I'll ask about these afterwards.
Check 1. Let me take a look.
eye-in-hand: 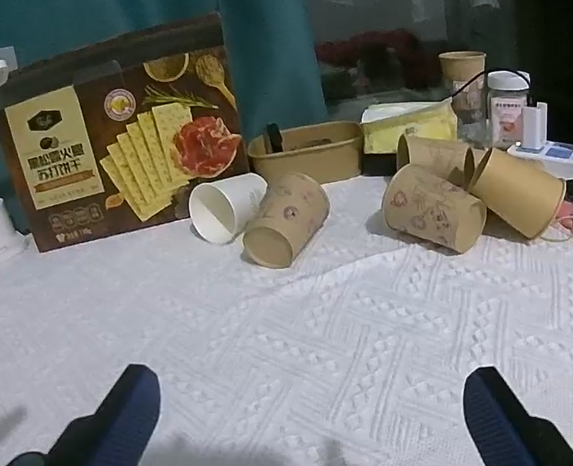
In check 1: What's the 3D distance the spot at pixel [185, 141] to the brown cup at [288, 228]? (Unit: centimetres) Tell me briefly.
~22.0 centimetres

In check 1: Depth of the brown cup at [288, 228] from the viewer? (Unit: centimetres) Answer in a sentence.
I'd estimate 44.0 centimetres.

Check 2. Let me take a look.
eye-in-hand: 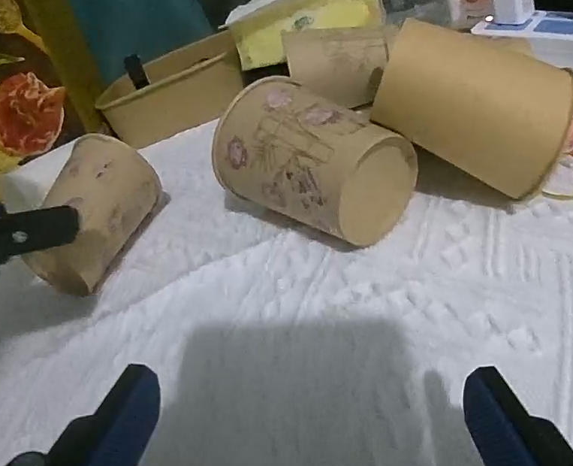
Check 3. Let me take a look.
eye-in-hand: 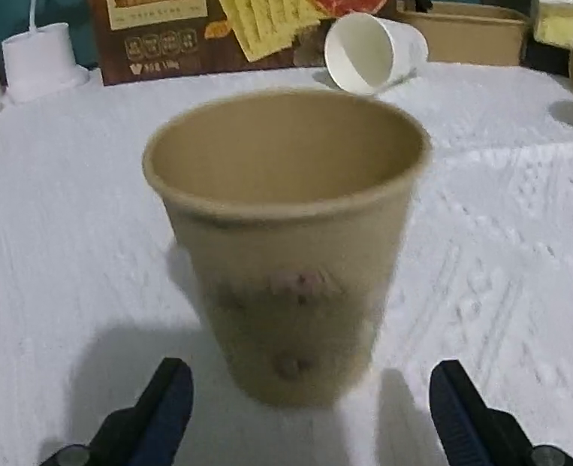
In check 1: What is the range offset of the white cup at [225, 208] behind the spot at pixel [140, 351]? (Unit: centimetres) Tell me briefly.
14.5 centimetres, approximately.

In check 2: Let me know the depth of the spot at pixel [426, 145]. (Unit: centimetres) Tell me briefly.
19.1 centimetres, roughly.

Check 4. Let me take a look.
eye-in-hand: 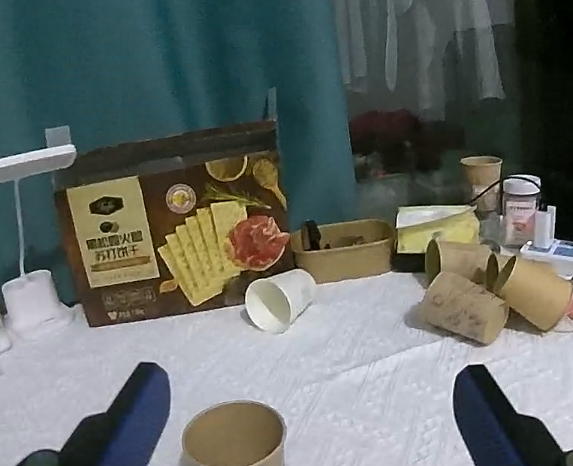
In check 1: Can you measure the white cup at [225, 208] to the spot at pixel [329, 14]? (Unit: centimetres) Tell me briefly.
Approximately 66.7 centimetres.

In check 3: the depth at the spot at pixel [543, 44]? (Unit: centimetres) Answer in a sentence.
The depth is 42.5 centimetres.

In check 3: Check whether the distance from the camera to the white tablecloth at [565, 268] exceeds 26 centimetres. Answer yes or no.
no

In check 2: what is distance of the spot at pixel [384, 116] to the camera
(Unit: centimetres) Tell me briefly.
Roughly 18.7 centimetres from the viewpoint.

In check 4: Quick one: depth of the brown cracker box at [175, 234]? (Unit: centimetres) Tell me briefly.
Maybe 63.4 centimetres.

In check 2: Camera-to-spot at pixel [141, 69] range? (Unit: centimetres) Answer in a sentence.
The spot at pixel [141, 69] sits about 45.3 centimetres away.

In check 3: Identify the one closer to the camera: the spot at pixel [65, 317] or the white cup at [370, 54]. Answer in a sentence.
The spot at pixel [65, 317] is nearer the lens.

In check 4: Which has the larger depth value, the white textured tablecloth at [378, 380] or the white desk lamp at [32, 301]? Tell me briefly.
The white desk lamp.

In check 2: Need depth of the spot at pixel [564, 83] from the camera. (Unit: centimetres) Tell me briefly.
Estimated at 15.9 centimetres.

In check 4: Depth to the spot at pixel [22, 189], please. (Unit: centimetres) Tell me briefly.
Roughly 68.6 centimetres from the viewpoint.

